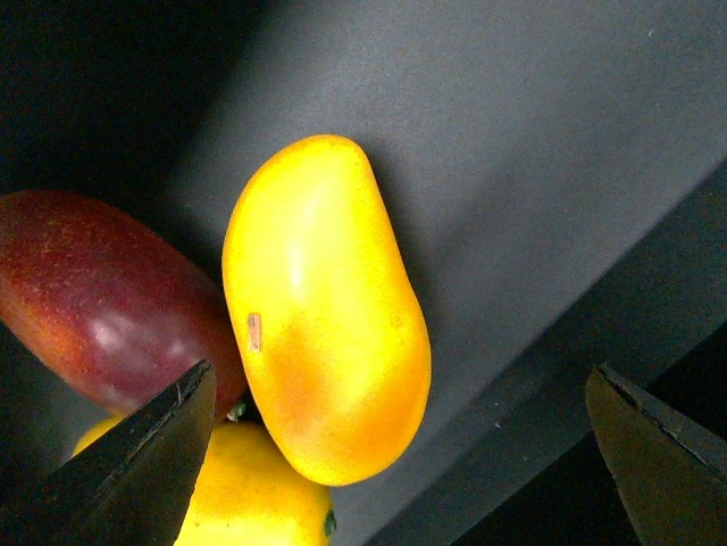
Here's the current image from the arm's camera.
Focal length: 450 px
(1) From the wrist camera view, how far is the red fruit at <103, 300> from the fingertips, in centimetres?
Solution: 10.1 centimetres
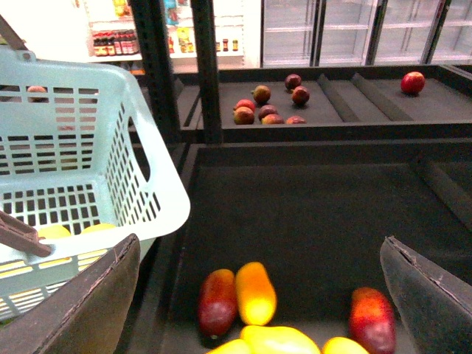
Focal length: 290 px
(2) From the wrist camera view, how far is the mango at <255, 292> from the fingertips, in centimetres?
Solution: 42.7 centimetres
